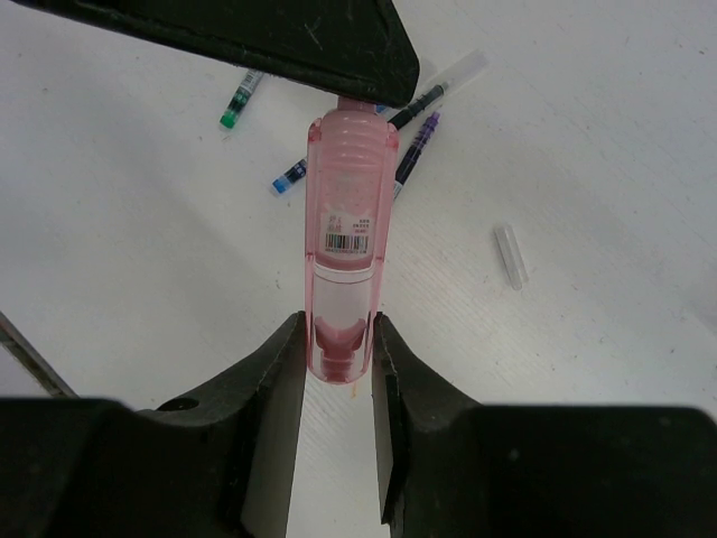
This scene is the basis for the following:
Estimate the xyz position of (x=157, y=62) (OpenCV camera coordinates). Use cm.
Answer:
(-14.9, -15.8, 32.1)

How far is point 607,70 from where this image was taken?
0.309 m

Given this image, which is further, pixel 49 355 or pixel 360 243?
pixel 49 355

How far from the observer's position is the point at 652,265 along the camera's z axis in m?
0.299

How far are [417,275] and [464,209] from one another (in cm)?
5.7

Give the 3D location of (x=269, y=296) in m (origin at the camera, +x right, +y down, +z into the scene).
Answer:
(-0.062, 0.015, 0.307)

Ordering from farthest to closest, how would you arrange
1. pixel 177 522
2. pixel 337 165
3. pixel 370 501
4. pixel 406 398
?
pixel 370 501
pixel 337 165
pixel 406 398
pixel 177 522

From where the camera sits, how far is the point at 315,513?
0.296 metres

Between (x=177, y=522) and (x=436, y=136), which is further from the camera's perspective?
(x=436, y=136)

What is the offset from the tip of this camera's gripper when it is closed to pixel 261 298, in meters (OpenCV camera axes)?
(-0.062, 0.000, 0.158)

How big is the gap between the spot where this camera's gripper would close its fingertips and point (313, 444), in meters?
0.181

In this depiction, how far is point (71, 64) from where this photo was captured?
12.72 inches

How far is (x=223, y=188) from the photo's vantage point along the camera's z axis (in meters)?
0.313

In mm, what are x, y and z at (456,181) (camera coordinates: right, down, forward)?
(69, -66, 308)

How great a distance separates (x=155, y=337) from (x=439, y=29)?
0.300 m

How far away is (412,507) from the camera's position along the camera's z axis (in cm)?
6.4

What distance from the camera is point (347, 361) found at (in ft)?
0.465

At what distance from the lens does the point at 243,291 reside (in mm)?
308

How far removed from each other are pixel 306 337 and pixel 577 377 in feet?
0.771

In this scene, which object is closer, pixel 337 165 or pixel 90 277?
pixel 337 165

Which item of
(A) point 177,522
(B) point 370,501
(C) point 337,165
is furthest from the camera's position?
(B) point 370,501

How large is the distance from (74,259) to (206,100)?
149 mm

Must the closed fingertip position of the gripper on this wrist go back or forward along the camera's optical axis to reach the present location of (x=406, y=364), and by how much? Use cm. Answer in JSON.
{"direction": "back", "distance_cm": 5.0}

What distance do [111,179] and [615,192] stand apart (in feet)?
1.179

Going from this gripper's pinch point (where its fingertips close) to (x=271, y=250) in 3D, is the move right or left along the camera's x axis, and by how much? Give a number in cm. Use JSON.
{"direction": "left", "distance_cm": 5.5}

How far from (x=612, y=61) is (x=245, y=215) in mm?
283

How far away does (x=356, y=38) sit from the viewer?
10.7cm
